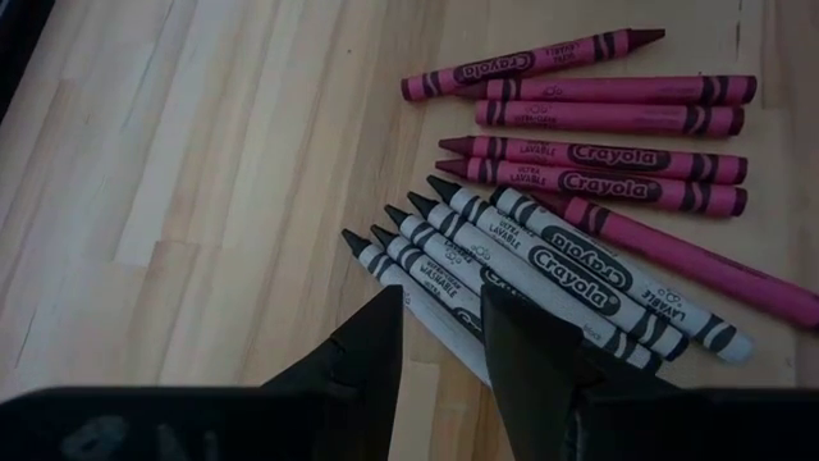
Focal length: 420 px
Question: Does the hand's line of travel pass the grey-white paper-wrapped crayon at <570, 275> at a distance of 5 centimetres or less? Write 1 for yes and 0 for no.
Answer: 1

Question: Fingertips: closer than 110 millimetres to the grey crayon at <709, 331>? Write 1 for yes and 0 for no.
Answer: 1

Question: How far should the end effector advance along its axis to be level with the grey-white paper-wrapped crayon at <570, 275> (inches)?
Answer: approx. 0.5 inches

